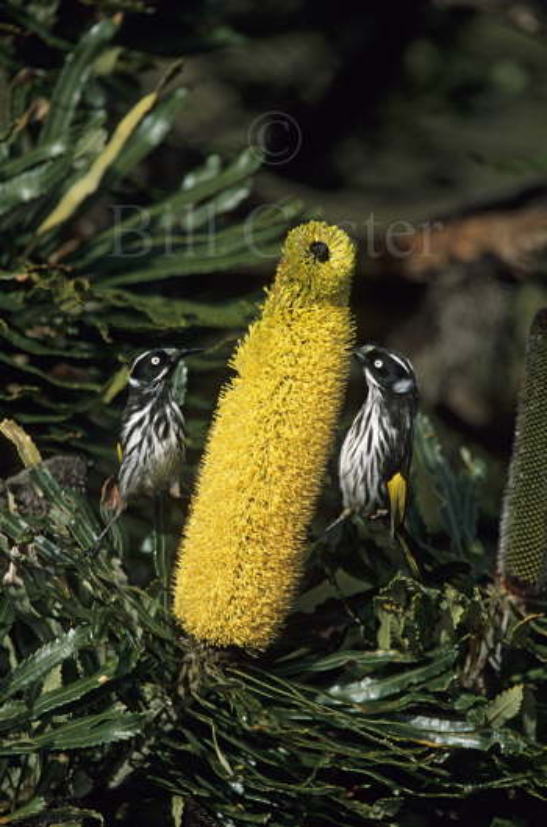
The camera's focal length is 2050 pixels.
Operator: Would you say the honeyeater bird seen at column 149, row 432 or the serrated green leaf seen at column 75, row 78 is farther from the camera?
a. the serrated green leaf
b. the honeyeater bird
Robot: a.
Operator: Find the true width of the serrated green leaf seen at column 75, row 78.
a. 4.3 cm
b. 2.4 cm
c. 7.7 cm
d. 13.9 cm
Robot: b.
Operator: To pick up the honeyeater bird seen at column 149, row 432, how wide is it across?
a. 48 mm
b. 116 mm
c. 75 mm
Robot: a.
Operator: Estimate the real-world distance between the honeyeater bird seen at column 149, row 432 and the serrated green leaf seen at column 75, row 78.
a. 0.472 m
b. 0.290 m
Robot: a.
